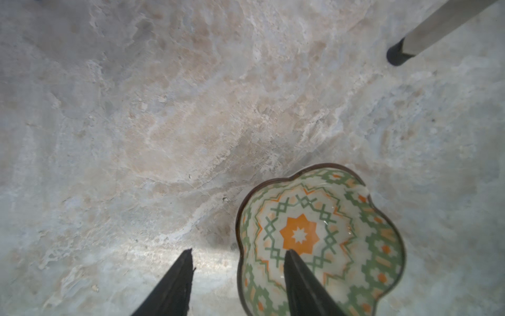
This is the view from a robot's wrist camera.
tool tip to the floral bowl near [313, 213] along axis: 1.6 inches
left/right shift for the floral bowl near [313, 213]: 2.3 inches to the right
